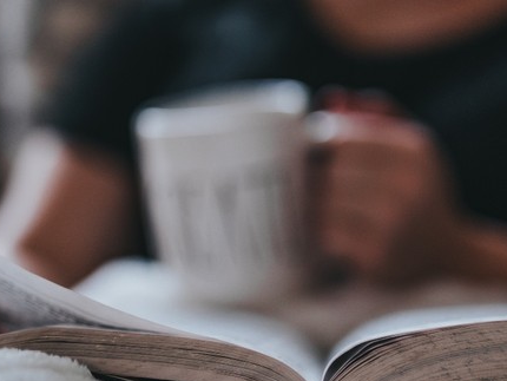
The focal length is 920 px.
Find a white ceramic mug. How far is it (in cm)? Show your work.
Position in the image: (230, 189)
Edges: (221, 87), (239, 302)
Span in pixels = √((239 − 221)² + (302 − 87)²) = 216 px
Real span ≈ 11.5 cm
Depth = focal length × real span / span in pixels = 920 × 11.5 / 216 = 49.0 cm
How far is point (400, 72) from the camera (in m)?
0.668
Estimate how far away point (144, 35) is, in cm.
70.4
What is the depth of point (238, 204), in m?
0.484
